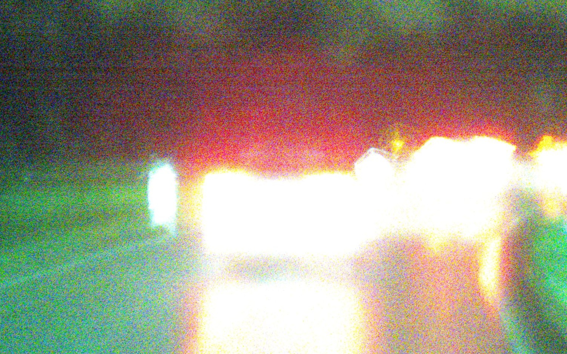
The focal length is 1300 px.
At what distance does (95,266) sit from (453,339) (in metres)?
6.66

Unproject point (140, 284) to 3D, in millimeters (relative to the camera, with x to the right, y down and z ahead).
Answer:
(-1534, 1143, 13934)

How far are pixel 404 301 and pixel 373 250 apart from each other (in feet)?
3.87

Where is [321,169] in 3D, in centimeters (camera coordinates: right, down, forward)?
(41, -8, 1425)

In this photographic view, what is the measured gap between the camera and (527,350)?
988 centimetres

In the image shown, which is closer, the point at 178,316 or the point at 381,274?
the point at 178,316

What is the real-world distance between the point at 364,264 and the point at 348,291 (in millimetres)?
1048

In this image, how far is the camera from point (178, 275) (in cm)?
1450

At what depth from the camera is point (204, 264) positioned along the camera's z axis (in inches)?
553

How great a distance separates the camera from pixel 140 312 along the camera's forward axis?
11463mm

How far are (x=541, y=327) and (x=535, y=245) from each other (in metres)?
9.13

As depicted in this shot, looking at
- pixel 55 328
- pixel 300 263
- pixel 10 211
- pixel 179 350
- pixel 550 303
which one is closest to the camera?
pixel 179 350

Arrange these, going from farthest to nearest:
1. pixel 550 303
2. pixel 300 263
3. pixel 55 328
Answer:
pixel 300 263 → pixel 550 303 → pixel 55 328

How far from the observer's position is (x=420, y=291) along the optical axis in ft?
44.6

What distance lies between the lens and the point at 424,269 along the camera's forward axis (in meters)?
16.2

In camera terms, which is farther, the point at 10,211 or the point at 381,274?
the point at 10,211

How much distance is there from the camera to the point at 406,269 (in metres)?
16.0

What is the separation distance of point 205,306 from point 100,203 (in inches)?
926

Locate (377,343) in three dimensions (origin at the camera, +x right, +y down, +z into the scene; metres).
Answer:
(0.73, 1.29, 10.09)

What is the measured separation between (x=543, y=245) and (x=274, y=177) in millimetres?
6648

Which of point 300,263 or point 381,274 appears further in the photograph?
point 381,274

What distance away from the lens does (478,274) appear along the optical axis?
1558cm

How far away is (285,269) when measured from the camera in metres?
14.1
